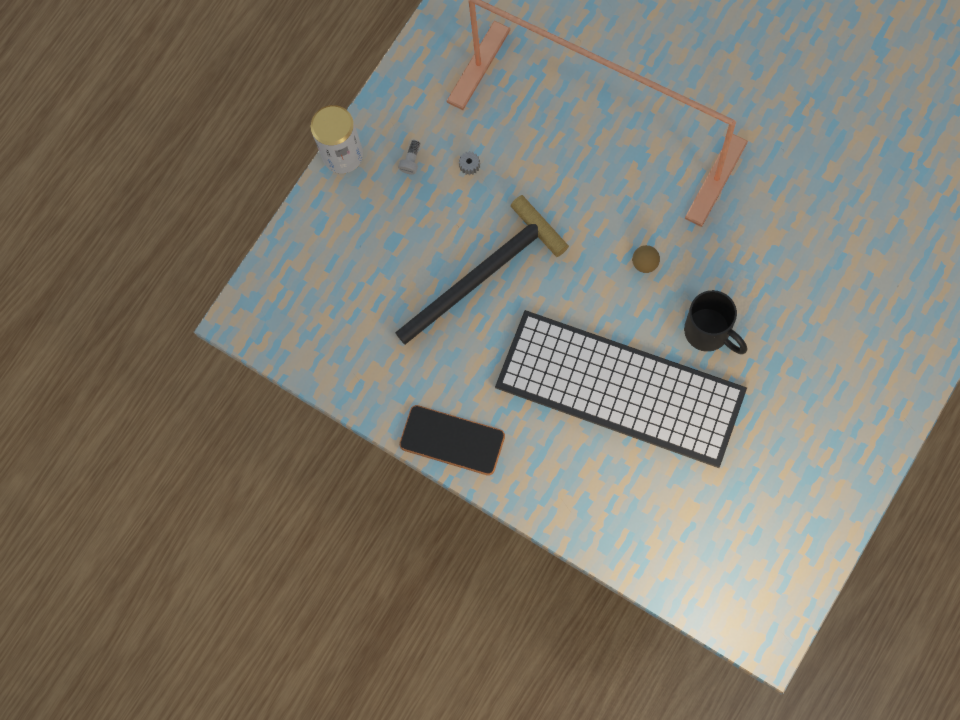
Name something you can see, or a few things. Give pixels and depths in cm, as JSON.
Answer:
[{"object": "hammer", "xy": [488, 267], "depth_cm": 224.0}, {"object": "keyboard", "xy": [621, 388], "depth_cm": 218.8}]

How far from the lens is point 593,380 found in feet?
7.20

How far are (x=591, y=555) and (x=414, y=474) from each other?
922mm

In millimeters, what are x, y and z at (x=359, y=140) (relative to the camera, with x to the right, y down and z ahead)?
(-190, -345, 2281)

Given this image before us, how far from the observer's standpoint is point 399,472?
301.6 centimetres

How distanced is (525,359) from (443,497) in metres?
0.85

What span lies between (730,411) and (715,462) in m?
0.08

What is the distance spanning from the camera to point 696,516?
215.0 centimetres

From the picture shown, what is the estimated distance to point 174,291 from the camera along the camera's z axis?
314.3 centimetres

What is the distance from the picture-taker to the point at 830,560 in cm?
212.4

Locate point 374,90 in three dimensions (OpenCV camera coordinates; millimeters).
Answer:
(-171, -437, 2353)

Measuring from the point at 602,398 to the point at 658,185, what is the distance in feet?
1.18

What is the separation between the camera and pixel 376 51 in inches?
128.55

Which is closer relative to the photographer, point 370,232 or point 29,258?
point 370,232

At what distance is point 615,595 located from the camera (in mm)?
2929

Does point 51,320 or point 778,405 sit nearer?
point 778,405

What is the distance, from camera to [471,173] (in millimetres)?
2306
